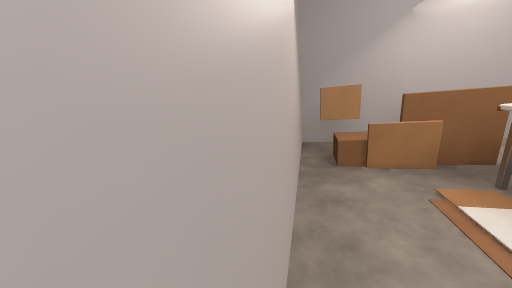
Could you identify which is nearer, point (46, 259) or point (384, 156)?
point (46, 259)

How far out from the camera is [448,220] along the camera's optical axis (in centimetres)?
139.2

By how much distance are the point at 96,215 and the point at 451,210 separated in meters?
2.152

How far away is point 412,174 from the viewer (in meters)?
2.090

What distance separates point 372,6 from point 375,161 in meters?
2.342

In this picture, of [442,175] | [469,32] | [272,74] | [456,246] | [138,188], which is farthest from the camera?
[469,32]

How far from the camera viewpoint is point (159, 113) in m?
0.177

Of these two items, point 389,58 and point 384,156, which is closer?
point 384,156

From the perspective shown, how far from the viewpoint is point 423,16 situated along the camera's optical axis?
273.7 cm

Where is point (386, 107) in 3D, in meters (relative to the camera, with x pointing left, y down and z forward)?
(-2.159, -0.604, 3.169)

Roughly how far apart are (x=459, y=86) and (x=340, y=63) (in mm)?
1732

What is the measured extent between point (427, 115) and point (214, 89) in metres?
2.740

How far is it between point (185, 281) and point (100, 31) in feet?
0.791

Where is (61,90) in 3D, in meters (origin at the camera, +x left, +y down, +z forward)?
(0.109, -0.030, 0.107)

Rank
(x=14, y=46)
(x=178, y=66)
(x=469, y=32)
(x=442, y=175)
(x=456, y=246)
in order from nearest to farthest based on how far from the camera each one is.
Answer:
(x=14, y=46)
(x=178, y=66)
(x=456, y=246)
(x=442, y=175)
(x=469, y=32)

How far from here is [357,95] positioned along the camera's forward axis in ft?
7.323

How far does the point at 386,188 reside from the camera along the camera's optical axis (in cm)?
187.1

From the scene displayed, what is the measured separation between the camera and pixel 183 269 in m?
0.206

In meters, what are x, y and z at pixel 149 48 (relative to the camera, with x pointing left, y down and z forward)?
(0.093, -0.083, 0.167)

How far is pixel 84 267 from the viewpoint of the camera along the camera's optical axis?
0.116 m

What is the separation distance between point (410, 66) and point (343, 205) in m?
2.671

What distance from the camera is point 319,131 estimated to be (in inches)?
139.73

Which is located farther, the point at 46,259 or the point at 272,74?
the point at 272,74
